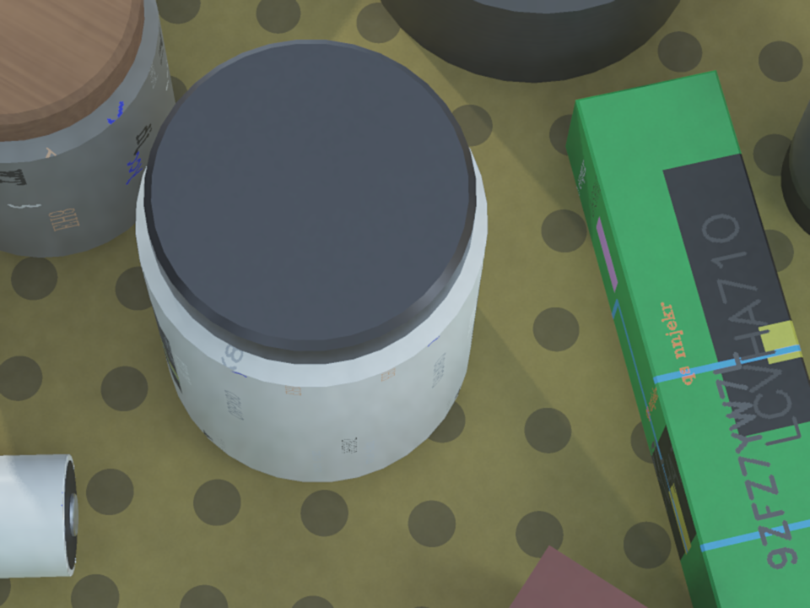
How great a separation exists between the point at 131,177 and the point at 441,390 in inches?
4.13

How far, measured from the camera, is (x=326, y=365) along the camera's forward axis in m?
0.567

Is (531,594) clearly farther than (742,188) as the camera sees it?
No

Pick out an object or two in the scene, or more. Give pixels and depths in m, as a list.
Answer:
- jar (313, 257): 0.559 m

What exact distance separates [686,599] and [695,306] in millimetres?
82

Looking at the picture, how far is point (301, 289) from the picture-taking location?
1.825 ft

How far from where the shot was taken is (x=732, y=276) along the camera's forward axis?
0.648 m

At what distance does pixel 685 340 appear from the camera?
642 millimetres

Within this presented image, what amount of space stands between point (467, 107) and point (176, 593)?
166mm

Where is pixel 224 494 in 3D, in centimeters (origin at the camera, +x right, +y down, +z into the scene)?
(-5.1, 5.3, 66.3)

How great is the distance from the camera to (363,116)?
0.570 meters

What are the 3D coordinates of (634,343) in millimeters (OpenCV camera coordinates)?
(63, 11, 655)

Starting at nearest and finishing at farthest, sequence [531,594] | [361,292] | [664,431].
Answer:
[361,292] → [531,594] → [664,431]

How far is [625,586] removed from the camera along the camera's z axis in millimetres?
657

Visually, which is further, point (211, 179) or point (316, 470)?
point (316, 470)

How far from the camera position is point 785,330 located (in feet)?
2.111

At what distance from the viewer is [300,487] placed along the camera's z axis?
664 mm

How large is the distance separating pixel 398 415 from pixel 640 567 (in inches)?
3.59
